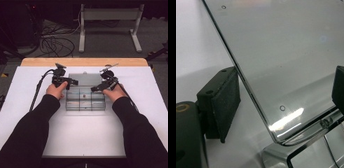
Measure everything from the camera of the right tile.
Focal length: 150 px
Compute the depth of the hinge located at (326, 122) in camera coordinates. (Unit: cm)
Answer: 8.2 cm
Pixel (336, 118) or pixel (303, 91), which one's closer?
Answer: pixel (336, 118)
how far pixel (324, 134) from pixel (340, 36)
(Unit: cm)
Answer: 13.7 cm
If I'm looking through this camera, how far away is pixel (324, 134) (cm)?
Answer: 7.9 cm
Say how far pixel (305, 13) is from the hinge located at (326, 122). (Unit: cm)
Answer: 12.6 cm
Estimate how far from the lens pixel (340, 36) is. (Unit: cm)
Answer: 17.0 cm
